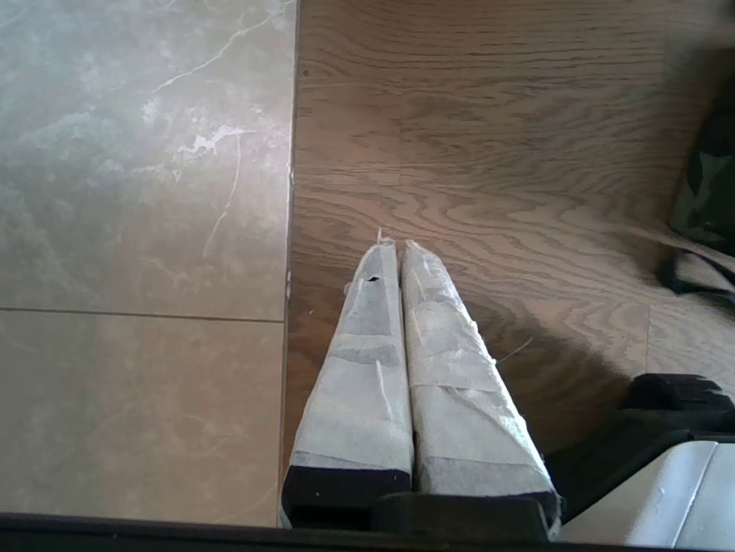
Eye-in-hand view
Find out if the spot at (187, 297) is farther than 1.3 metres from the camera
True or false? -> False
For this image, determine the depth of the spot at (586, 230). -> About 0.599 metres.
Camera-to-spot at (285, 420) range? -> That's 0.594 metres.
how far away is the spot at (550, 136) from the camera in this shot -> I'd say 0.598 metres.
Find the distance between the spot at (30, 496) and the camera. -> Maybe 0.600 metres.
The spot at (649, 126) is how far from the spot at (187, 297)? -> Somewhere around 0.590 metres.
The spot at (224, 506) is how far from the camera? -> It's roughly 0.592 metres from the lens.
